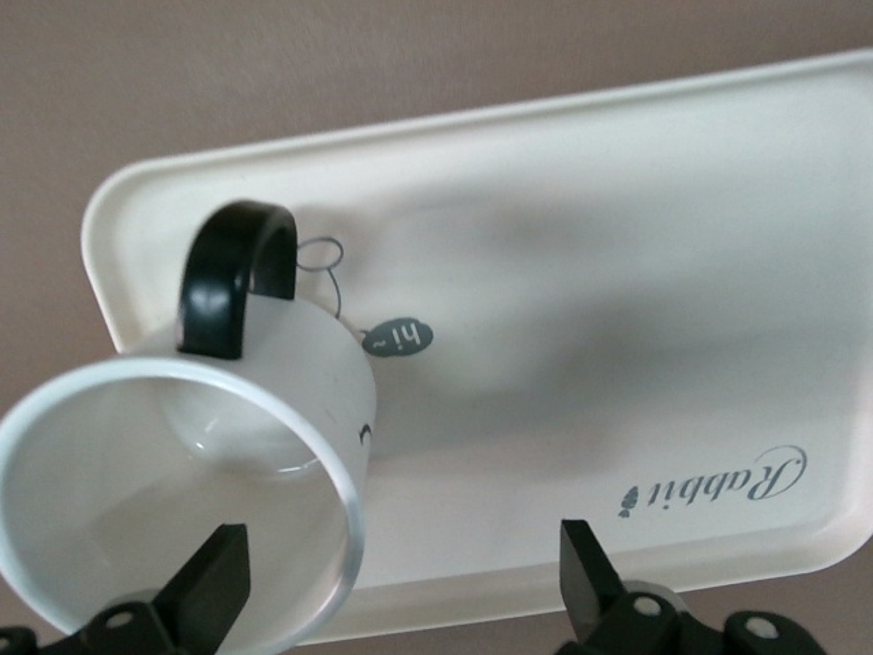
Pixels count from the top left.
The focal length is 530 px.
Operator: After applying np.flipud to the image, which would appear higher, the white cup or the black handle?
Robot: The white cup.
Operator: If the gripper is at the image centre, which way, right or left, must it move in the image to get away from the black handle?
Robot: Right.
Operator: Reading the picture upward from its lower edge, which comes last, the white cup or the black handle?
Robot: The black handle.
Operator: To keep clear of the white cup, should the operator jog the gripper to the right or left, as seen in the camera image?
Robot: Right.
